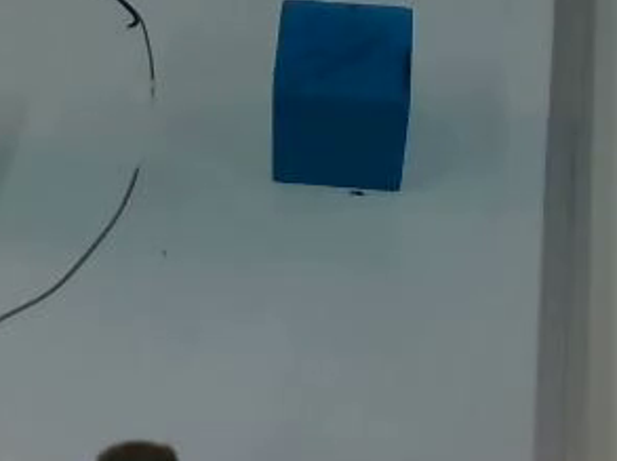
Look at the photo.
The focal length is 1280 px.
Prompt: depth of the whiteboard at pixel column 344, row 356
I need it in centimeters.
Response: 43.3 cm.

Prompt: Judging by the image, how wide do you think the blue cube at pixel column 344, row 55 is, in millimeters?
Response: 47 mm.

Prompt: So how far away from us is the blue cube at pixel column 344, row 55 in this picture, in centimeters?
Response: 45.5 cm.

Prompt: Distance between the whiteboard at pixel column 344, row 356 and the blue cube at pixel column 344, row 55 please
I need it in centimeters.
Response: 10.7 cm.

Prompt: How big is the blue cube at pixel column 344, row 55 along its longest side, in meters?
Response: 0.068 m.

